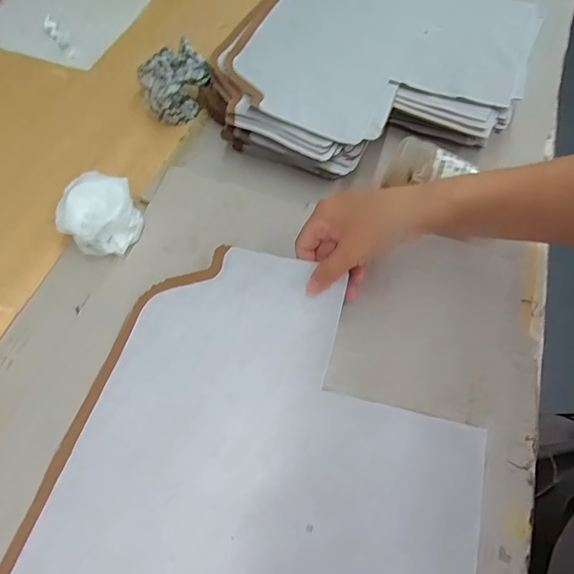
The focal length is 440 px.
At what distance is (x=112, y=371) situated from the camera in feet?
1.25

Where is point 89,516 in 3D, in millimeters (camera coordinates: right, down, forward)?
(-145, 168, 325)

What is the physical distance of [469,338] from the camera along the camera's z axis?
0.39 meters

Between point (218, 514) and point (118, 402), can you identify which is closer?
point (218, 514)

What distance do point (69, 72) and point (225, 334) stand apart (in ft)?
1.43

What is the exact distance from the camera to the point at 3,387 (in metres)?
0.38

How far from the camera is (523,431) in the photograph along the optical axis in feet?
1.14

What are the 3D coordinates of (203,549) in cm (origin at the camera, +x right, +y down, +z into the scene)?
(-5.9, 18.5, 31.2)

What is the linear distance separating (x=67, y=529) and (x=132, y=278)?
21.6 centimetres

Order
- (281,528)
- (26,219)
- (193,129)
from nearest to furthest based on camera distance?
(281,528), (26,219), (193,129)

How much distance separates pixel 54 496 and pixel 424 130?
492mm

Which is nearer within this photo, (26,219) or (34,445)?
(34,445)

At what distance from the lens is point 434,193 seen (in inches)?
12.97

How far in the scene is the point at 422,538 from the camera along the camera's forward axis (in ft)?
1.02

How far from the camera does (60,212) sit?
1.396 feet

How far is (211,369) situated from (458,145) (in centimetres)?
35.8

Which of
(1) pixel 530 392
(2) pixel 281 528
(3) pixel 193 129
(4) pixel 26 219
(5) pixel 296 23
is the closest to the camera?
(2) pixel 281 528

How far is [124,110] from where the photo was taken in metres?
0.54

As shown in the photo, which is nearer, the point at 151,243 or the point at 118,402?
the point at 118,402

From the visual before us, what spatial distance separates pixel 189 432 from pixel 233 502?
6.3 cm

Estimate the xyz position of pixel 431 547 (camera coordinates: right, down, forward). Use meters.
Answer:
(0.101, 0.182, 0.309)

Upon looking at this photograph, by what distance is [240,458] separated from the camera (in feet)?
1.13

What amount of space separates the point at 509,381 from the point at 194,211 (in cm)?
33.2
